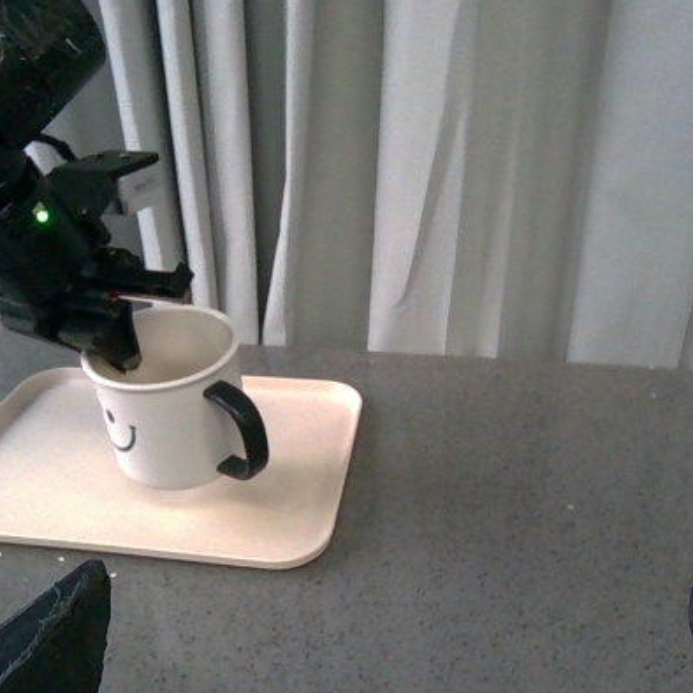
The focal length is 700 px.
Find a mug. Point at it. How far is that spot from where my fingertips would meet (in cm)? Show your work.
Where the fingertips would meet: at (398, 584), depth: about 10.0 cm
Mug: at (180, 419), depth: about 41.3 cm
Forward = object depth - fingertip depth = 41.3 - 10.0 = 31.3 cm
Right of the fingertips: about -10.4 cm
Down from the fingertips: about -2.7 cm
Straight-line distance = sqrt(forward^2 + right^2 + down^2) = sqrt(31.3^2 + (-10.4)^2 + (-2.7)^2) = 33.1 cm
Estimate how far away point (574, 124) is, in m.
0.56
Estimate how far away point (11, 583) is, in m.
0.43
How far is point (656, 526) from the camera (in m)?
0.47
